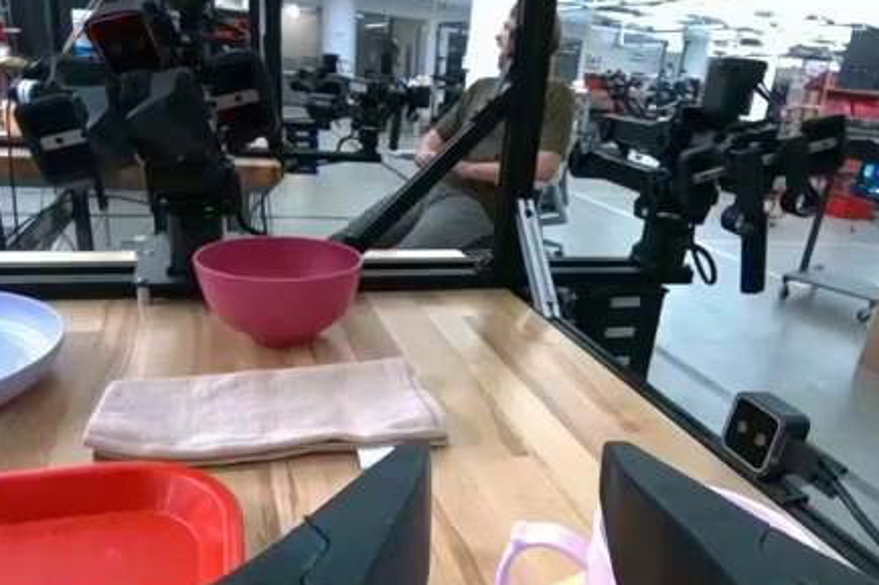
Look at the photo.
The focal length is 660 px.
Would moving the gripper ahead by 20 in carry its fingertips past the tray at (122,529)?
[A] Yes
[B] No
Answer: [A]
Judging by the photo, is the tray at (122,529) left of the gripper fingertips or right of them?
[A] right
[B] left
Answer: [B]
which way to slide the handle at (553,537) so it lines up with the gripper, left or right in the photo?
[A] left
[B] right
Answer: [A]
